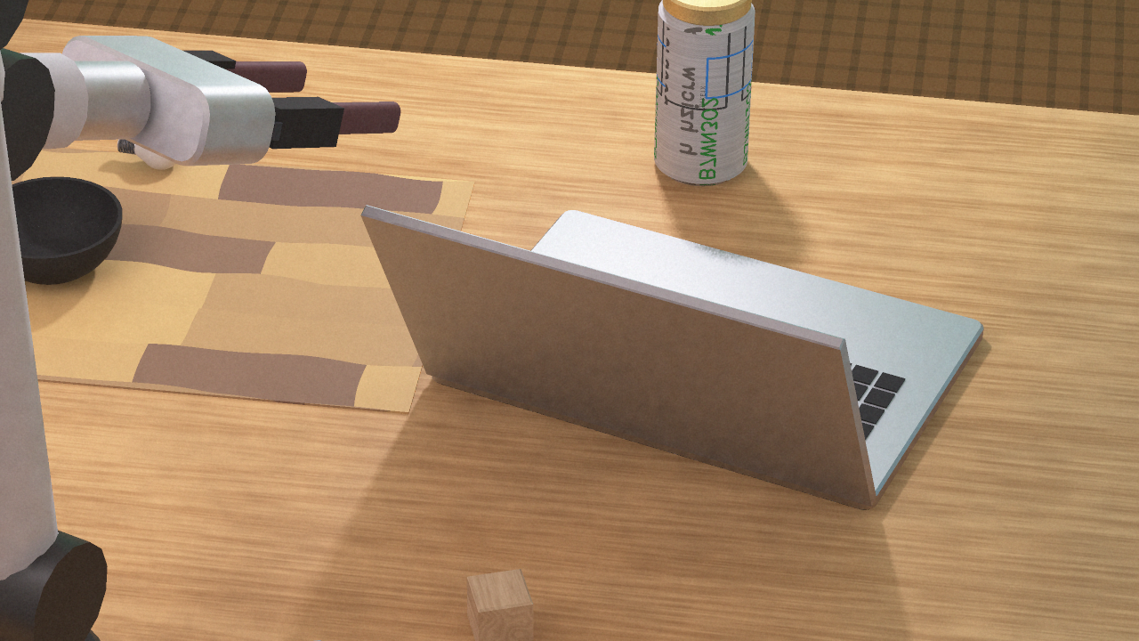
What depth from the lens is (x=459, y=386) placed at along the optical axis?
2.156m

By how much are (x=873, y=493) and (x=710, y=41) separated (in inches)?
15.58

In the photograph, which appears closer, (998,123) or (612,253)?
(612,253)

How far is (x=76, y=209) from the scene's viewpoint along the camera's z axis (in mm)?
2289

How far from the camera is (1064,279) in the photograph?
227.0cm

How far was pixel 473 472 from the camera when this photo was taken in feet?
6.853

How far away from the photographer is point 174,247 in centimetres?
228.9

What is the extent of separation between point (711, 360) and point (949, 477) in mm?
212

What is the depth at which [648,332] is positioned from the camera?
1.973 meters

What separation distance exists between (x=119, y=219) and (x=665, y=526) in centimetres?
46.4

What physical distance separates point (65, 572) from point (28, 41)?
2.603 feet

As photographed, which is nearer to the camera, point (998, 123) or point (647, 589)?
point (647, 589)

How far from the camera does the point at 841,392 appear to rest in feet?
6.348

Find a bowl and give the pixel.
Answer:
(64,227)

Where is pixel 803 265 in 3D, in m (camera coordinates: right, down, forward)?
(0.164, -0.038, 2.281)

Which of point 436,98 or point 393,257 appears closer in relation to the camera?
point 393,257

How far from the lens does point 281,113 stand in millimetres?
1918

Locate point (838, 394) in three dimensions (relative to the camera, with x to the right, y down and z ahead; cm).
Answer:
(16.0, 4.4, 193.9)
